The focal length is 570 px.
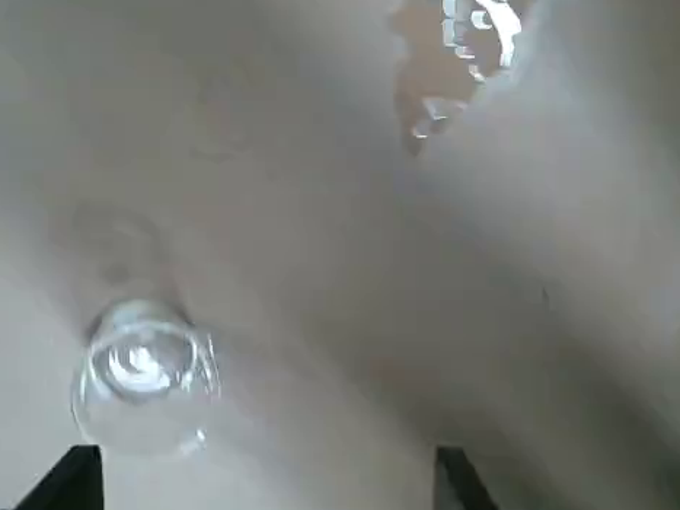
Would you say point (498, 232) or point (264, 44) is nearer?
point (264, 44)

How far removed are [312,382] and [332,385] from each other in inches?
0.81

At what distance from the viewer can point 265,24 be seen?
1.578 feet

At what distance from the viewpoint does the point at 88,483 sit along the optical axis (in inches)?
5.26

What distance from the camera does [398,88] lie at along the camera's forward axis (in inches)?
20.82

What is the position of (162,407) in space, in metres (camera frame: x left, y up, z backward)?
(0.152, -0.130, -0.470)

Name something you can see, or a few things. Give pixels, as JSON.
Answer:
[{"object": "beaker", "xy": [146, 373]}]

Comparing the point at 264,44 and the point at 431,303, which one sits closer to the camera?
the point at 264,44

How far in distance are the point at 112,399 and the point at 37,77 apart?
0.263 metres

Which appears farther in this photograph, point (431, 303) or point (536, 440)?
point (536, 440)

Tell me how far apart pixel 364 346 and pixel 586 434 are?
0.970ft

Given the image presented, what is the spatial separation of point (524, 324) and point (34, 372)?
46.8 cm

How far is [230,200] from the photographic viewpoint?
18.91 inches

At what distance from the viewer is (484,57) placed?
1.835ft

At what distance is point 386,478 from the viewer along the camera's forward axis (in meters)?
0.554

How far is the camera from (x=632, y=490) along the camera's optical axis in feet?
2.206

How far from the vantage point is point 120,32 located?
0.440 metres

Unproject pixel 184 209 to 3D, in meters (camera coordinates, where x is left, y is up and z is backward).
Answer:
(0.131, 0.038, -0.467)
